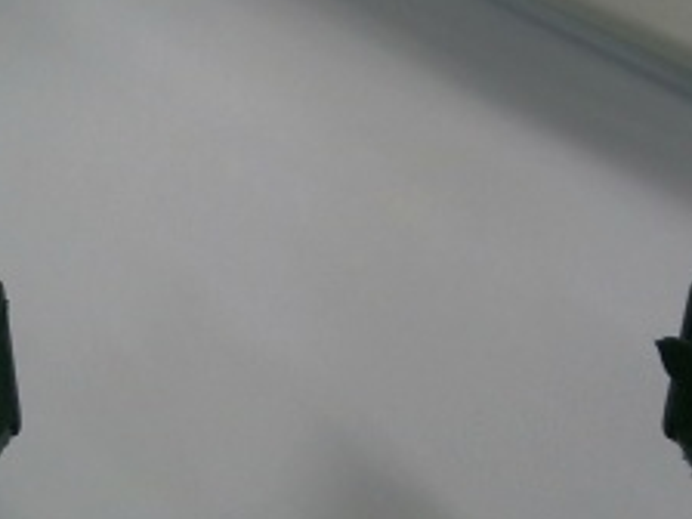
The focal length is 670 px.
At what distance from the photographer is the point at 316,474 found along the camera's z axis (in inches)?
6.32

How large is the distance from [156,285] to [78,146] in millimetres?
66

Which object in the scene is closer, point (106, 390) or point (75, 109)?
point (106, 390)

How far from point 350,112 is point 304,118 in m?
0.016

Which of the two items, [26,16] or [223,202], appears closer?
[223,202]

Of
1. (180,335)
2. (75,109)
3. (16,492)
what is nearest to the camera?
(16,492)

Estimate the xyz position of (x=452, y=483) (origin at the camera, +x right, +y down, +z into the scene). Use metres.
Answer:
(0.025, 0.053, 0.161)

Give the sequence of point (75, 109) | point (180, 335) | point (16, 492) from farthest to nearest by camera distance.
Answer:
point (75, 109), point (180, 335), point (16, 492)

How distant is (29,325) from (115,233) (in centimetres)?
3.8

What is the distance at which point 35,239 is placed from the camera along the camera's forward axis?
0.198 meters

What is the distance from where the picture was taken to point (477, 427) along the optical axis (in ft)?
0.555

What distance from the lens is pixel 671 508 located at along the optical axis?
0.523 ft

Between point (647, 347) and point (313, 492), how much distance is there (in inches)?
3.75

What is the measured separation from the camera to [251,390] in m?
0.172

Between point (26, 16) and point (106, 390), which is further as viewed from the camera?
point (26, 16)

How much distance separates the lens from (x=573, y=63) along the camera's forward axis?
24.9 cm

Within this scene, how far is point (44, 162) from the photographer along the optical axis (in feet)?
0.709

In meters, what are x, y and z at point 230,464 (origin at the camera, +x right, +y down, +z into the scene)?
(-0.028, 0.050, 0.161)

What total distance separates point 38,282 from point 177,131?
70 millimetres

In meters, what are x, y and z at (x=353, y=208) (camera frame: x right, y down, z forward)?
(0.002, -0.016, 0.208)

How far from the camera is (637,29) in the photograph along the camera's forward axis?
0.238 meters

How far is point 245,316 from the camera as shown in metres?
0.185

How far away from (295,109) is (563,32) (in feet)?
0.341
